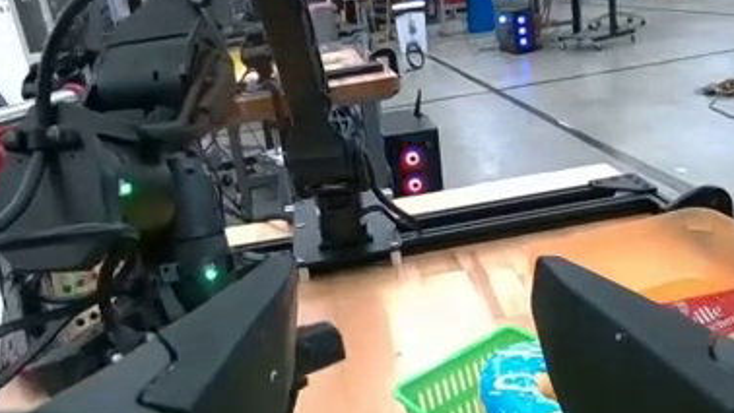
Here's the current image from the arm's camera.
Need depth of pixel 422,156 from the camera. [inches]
104.0 inches.
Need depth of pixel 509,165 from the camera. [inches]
129.5 inches.
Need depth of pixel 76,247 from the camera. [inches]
11.1 inches.
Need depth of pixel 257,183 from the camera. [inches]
123.8 inches.
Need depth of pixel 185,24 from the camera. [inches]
13.9 inches.
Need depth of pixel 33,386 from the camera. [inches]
23.0 inches.
